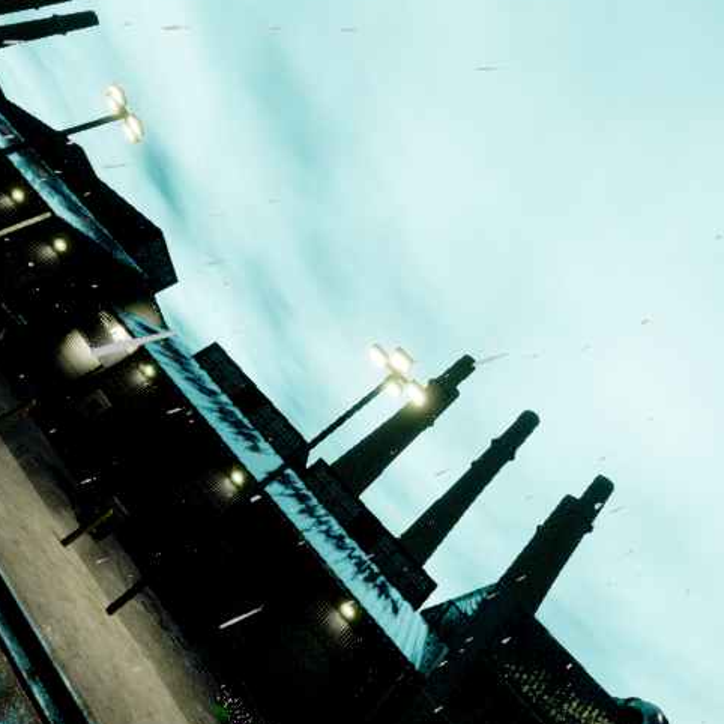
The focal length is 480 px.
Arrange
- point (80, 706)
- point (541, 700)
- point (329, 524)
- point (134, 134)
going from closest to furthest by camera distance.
1. point (80, 706)
2. point (541, 700)
3. point (134, 134)
4. point (329, 524)

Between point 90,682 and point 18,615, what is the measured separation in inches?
65.6

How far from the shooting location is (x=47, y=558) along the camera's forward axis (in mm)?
10919

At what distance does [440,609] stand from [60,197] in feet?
103

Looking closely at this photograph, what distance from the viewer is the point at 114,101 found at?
21059 mm

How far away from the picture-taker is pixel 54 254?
2846 cm

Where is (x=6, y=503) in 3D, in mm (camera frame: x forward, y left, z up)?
(10998, 7389, -2945)

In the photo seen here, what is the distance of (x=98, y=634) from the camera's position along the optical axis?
34.3ft

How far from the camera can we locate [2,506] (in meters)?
10.6

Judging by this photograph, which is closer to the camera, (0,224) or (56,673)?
(56,673)

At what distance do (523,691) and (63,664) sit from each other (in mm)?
17249

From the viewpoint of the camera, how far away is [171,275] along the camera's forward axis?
112ft

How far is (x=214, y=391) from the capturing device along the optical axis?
3029 cm

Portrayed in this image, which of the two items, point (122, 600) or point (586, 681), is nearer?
point (122, 600)

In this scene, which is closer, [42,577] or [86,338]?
[42,577]

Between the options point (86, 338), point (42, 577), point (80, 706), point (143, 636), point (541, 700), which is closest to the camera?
point (80, 706)

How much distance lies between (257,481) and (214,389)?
31.2 ft

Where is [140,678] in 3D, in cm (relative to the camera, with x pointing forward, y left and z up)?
(1092, 456, -660)

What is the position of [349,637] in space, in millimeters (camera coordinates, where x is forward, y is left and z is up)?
(25627, 463, -14064)

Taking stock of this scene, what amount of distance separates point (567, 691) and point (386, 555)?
13.5m

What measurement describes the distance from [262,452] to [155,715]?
17.7m

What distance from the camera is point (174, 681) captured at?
45.9ft

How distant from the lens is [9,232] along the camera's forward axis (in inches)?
845
